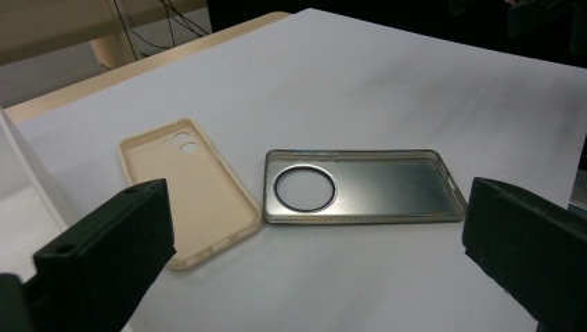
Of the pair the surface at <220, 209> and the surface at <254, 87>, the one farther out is the surface at <254, 87>.
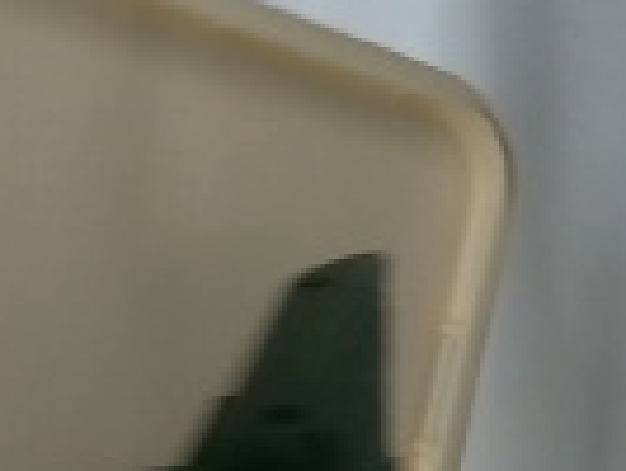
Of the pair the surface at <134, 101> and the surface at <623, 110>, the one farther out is the surface at <623, 110>.
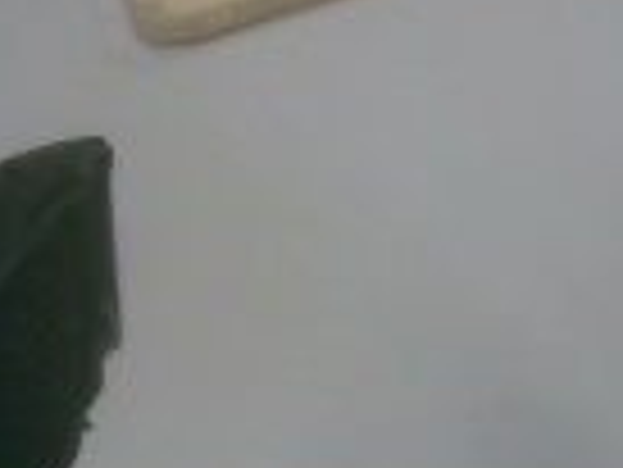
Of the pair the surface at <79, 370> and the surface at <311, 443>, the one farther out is the surface at <311, 443>.
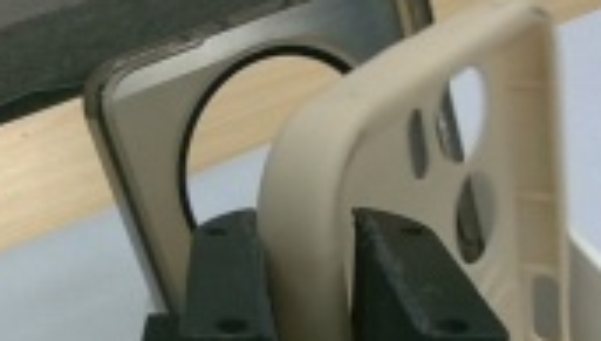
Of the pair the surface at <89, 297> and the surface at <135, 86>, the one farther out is the surface at <89, 297>.
